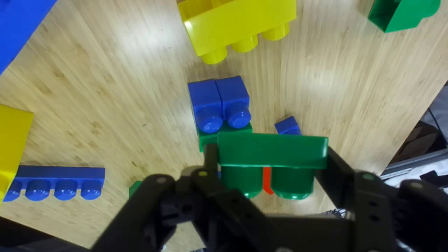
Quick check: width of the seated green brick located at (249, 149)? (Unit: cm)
1.8cm.
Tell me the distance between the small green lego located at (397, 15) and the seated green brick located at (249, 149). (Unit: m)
0.227m.
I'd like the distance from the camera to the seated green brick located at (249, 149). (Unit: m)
0.142m.
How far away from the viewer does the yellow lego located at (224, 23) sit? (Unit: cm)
21.3cm.
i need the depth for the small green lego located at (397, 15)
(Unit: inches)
9.9in.
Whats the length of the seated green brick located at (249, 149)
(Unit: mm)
62mm.
